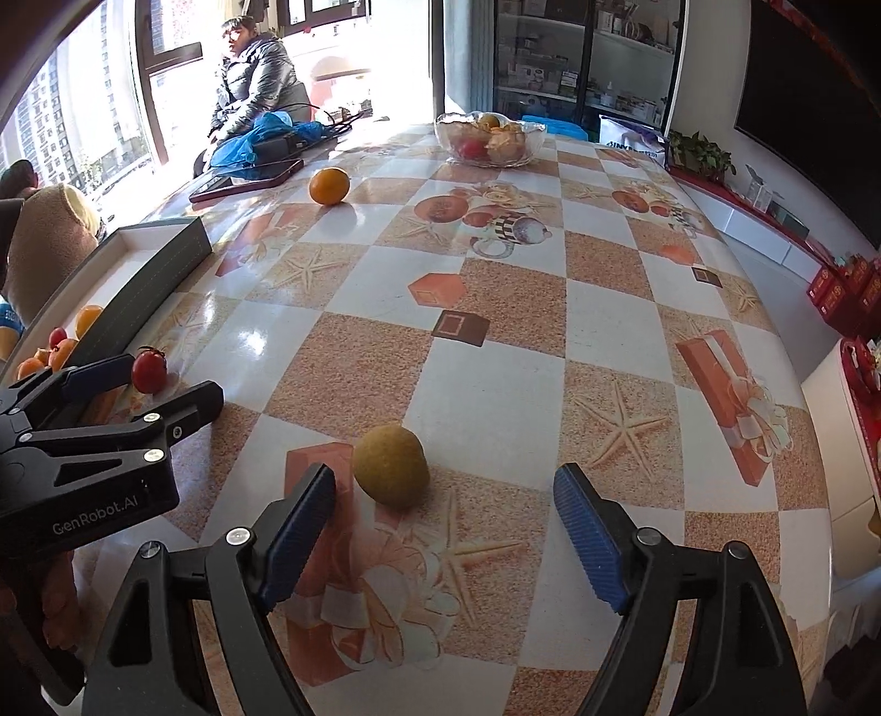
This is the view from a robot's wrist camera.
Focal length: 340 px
Q: To start with the leftmost of the two items in the image, which should the arm pick up, the red fruit located at [151, 369] or the yellow-green fruit located at [390, 466]?
A: the red fruit
Q: If this photo were printed and then turned round through a half circle, which side would the red fruit located at [151, 369] be on, right or left?
A: right
Q: In pixel coordinates with the origin at the top-left and y increasing downward, which has the larger y value: the yellow fruit located at [328, 187] or the red fruit located at [151, 369]?
A: the red fruit
